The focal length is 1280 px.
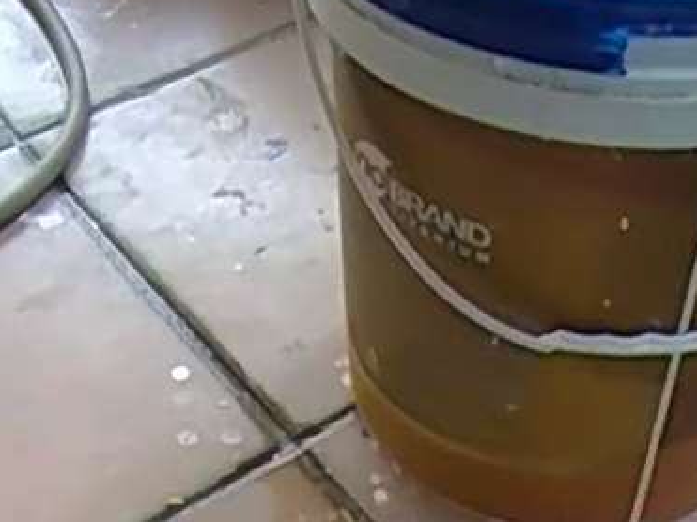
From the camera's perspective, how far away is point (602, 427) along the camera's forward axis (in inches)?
27.94

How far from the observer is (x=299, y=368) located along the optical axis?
0.882 metres

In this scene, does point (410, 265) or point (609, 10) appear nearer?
point (609, 10)

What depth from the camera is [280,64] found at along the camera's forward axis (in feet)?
3.661

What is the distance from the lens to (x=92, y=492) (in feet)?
2.632

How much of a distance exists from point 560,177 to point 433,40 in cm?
8.8

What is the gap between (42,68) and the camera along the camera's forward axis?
1.146m

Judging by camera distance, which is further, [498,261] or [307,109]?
[307,109]

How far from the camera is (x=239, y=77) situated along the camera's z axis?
43.88 inches

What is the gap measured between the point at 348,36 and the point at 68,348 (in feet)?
1.219

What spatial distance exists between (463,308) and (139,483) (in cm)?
25.9

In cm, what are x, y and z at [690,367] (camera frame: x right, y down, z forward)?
(17.3, 5.3, 67.6)

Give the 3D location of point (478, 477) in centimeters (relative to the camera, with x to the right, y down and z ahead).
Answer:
(7.5, 12.7, 78.1)

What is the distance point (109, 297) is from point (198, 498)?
18.6 centimetres

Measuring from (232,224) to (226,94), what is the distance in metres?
0.159

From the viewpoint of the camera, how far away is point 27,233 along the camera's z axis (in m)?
0.978

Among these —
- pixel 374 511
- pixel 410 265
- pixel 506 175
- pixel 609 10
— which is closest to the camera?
pixel 609 10

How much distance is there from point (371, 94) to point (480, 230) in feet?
0.281

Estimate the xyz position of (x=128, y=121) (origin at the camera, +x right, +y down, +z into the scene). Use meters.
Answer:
(-0.190, -0.121, 1.088)

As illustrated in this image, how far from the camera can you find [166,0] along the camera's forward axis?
125.0cm

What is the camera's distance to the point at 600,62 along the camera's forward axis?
531mm

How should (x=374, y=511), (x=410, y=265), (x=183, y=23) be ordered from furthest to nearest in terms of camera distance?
(x=183, y=23)
(x=374, y=511)
(x=410, y=265)
